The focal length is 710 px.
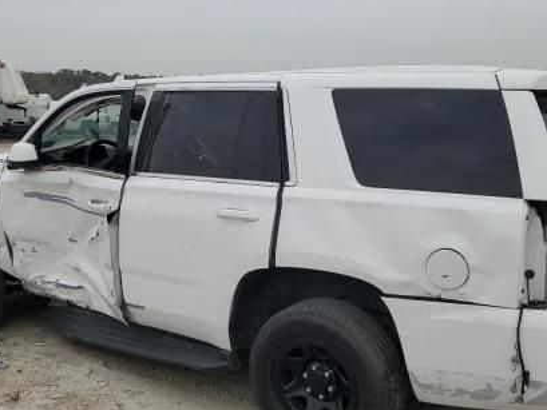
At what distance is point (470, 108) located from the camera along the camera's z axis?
3.22 meters

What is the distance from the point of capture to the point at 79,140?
204 inches

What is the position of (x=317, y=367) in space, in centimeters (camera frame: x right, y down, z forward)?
(22, 80, 350)

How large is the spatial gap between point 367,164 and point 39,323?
3.34 metres

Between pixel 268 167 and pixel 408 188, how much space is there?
30.8 inches

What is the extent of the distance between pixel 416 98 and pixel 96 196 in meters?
2.03

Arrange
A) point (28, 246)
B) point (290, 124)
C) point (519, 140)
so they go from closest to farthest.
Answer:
point (519, 140) < point (290, 124) < point (28, 246)

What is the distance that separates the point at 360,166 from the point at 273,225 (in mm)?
519

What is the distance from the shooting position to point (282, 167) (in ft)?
11.9

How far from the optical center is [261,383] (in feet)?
12.0

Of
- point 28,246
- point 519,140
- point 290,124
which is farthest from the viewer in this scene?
point 28,246

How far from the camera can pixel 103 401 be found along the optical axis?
13.8 ft

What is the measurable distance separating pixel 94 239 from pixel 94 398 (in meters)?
0.97

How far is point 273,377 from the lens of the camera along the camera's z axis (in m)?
3.62

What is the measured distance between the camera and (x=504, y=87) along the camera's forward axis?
10.3ft

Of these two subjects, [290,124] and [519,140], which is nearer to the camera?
[519,140]

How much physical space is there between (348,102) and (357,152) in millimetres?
270

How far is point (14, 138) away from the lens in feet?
95.3

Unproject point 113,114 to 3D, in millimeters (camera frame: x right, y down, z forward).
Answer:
(-1080, -611, 4788)

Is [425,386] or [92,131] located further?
[92,131]

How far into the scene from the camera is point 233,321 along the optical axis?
149 inches

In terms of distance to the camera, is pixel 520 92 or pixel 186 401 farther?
pixel 186 401

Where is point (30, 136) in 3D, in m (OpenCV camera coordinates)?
(-1.67, -0.47, 4.86)
